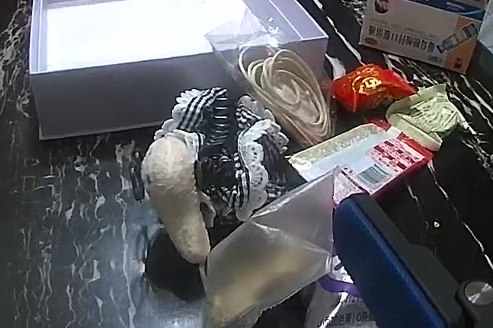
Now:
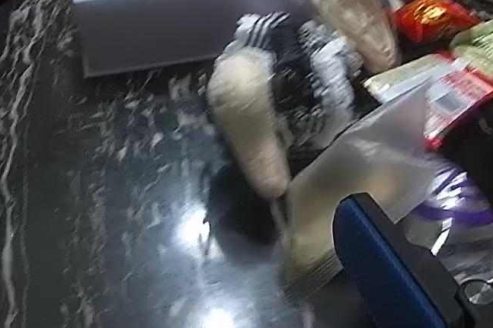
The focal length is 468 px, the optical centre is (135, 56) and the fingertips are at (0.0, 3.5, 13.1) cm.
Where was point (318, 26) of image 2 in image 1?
[253, 101]
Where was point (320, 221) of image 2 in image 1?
[237, 285]
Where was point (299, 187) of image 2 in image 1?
[218, 255]
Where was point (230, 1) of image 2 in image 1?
[174, 74]
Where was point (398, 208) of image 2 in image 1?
[300, 279]
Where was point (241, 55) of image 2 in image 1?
[172, 137]
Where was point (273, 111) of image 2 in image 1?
[196, 190]
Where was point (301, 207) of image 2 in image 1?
[219, 273]
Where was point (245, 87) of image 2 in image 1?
[171, 170]
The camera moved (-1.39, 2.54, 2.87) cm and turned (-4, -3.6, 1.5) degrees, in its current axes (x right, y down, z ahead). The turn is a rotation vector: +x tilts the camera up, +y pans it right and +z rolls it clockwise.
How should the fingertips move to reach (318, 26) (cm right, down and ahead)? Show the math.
Same point in image 1: (253, 101)
Lens distortion: too large to triangulate
Depth by eye ≈ 25.7 cm
Right of the camera ≈ 10.7 cm
Down from the camera ≈ -1.8 cm
Offset = (right, down, depth) - fingertips = (10.7, -1.8, 25.7) - (0.0, 3.5, 13.1) = (10.7, -5.3, 12.6) cm
Between the fingers? no
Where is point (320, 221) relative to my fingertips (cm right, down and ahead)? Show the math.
Same point in image 1: (237, 285)
Lens distortion: too large to triangulate
Depth by eye ≈ 16.3 cm
Right of the camera ≈ 7.2 cm
Down from the camera ≈ 6.4 cm
Offset = (right, down, depth) - fingertips = (7.2, 6.4, 16.3) - (0.0, 3.5, 13.1) = (7.2, 2.9, 3.2) cm
Between the fingers? no
